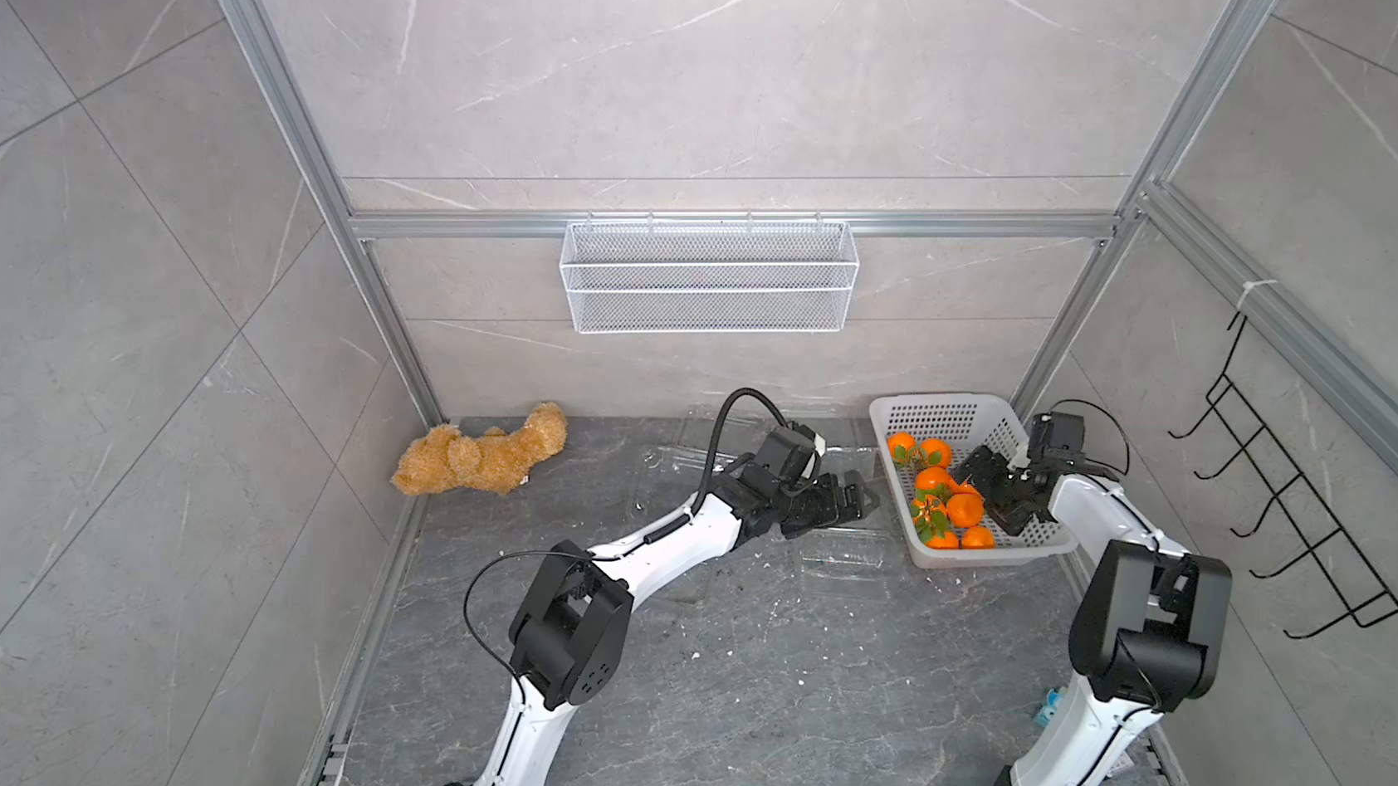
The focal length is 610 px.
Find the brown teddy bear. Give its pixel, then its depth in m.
(447, 456), 0.988 m
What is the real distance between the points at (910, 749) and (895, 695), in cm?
7.6
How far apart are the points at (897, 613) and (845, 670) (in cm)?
13.3
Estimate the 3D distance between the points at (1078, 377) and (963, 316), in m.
0.231
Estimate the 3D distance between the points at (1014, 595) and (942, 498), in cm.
19.1
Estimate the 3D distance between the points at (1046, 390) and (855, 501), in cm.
65.1
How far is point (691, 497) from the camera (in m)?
0.669
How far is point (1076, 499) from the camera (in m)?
0.666
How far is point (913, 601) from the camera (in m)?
0.981
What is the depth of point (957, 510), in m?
1.004
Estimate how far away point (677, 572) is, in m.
0.620
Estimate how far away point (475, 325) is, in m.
1.090
